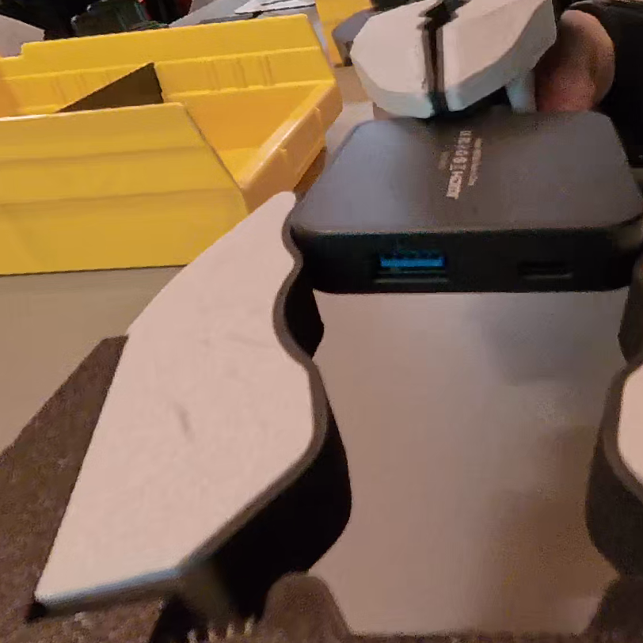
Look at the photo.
Input: Judging by depth only, is the surface at x=486, y=256 nearer to the viewer than the surface at x=49, y=282?
A: Yes
B: No
Output: A
Input: Judging by depth only, is the black switch box located at x=468, y=193 nearer to the viewer than the yellow bin located at x=24, y=161?
A: Yes
B: No
Output: A
Input: Judging by depth only, is the surface at x=364, y=290 nearer to the viewer than the surface at x=426, y=495?
A: Yes
B: No
Output: A
Input: Judging by depth only, is the surface at x=570, y=72 nearer to the viewer than the surface at x=66, y=495?
A: No
B: Yes
Output: A
